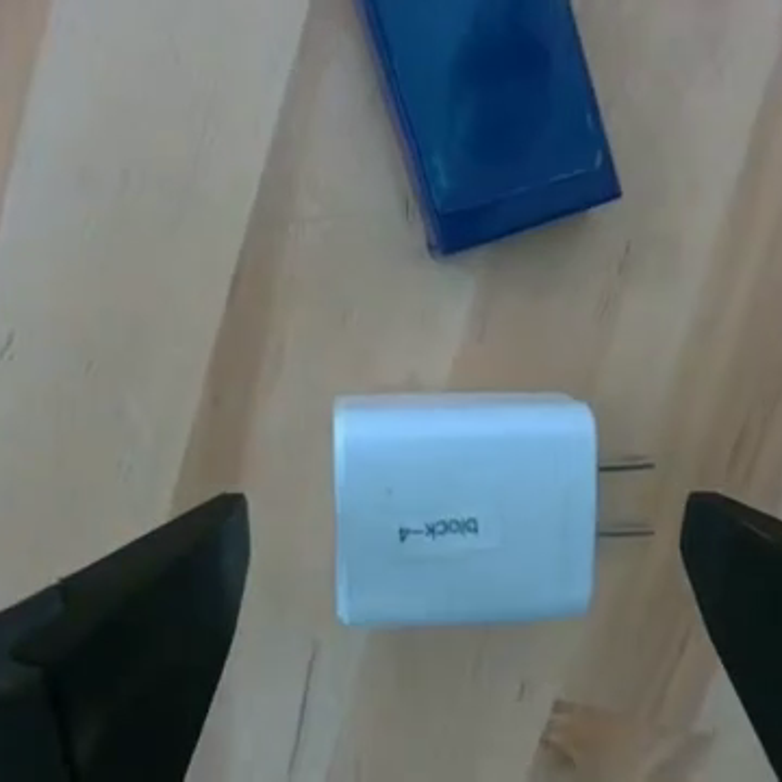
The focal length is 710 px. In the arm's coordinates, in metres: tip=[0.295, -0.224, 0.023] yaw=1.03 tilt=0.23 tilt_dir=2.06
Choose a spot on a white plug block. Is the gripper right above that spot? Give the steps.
White plug block: at (463, 505)
Where the gripper would land: (465, 511)
Gap right in the picture ≈ -0.001 m
Gap up in the picture ≈ 0.001 m
Picture right, in the arm's axes = (cos(yaw), sin(yaw)) = (cos(1.03), sin(1.03)) = (0.515, 0.857)
Picture up, in the arm's axes = (-sin(yaw), cos(yaw)) = (-0.857, 0.515)
Move = gap right × picture right + gap up × picture up = -0.001 × (0.515, 0.857) + 0.001 × (-0.857, 0.515) = (-0.001, 0.000) m
Target = tip + move = (0.295, -0.224) + (-0.001, 0.000) = (0.294, -0.224) m
Distance to move = √((-0.001)² + 0.000²) = 0.001 m
Lined up (within 0.02 m)? 0.001 < 0.02, so yes
